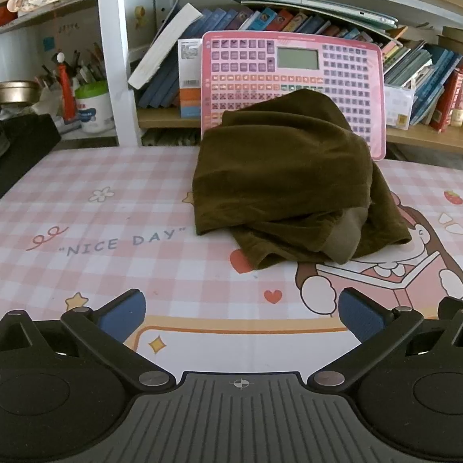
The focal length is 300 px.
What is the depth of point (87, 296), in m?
0.26
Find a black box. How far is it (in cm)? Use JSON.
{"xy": [2, 171], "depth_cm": 39.6}
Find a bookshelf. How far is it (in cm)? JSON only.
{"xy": [422, 139], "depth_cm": 49.4}
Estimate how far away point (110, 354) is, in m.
0.07
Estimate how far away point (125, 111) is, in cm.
48.2
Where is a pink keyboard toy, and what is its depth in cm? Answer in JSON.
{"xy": [294, 75], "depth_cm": 44.7}
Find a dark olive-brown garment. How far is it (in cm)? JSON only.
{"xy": [290, 179], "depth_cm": 30.6}
